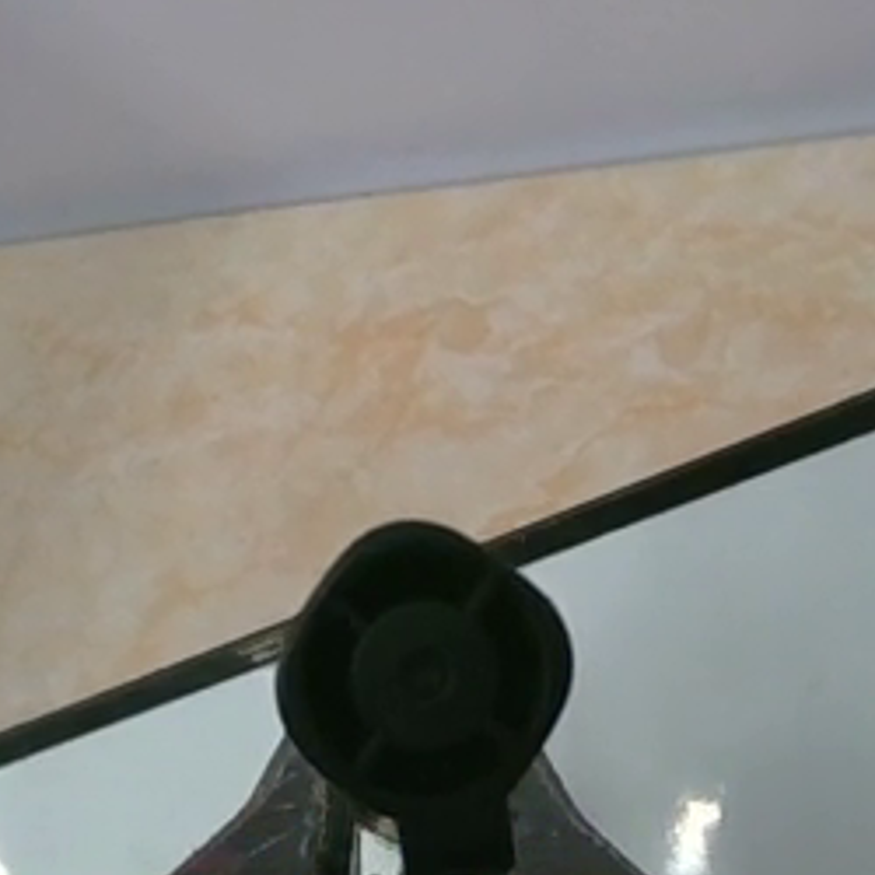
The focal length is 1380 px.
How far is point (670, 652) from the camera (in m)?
0.200
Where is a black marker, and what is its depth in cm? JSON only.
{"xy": [425, 680], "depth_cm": 8.5}
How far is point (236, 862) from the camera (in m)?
0.101
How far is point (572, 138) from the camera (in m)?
0.587
